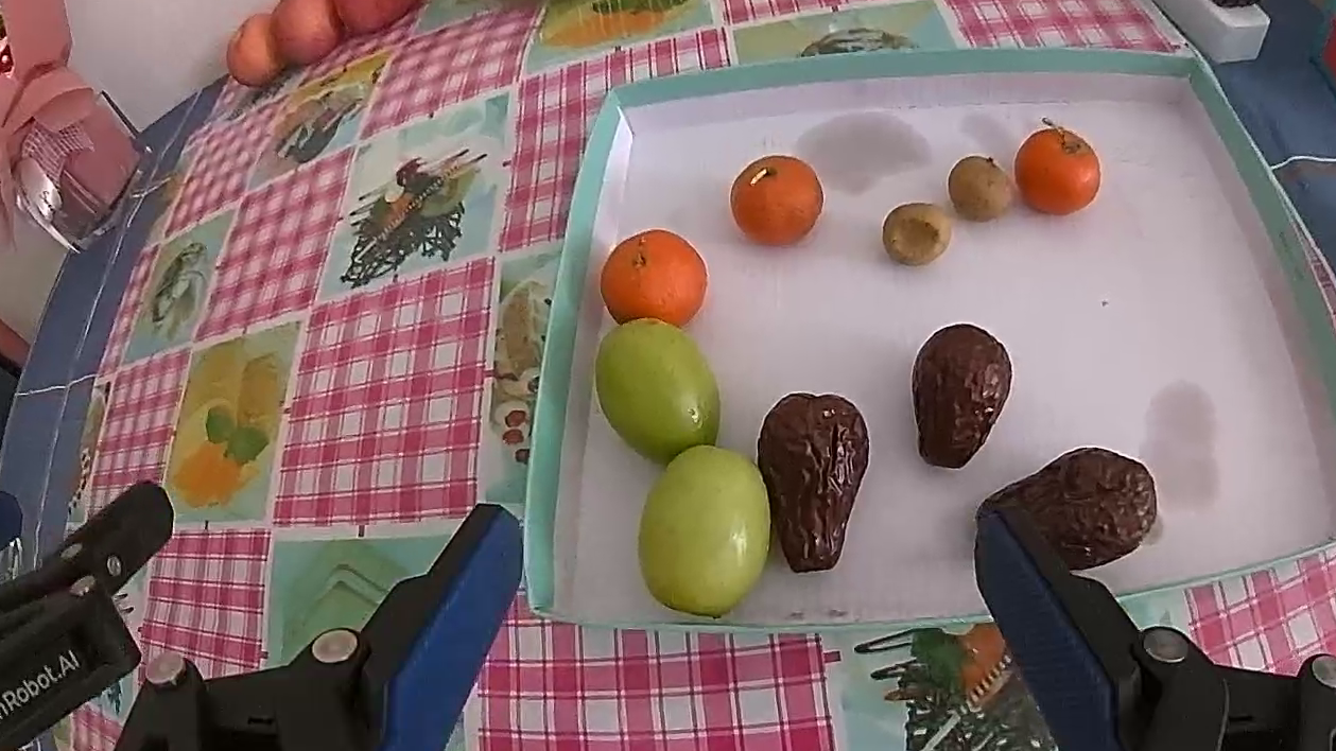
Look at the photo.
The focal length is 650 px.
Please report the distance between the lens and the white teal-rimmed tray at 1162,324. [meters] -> 0.22 meters
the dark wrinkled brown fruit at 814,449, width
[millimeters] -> 29 millimeters
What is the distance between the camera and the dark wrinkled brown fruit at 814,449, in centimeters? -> 19 centimeters
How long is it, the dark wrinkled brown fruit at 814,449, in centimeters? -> 5 centimeters
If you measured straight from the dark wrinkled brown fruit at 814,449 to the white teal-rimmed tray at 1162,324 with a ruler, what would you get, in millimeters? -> 150 millimeters
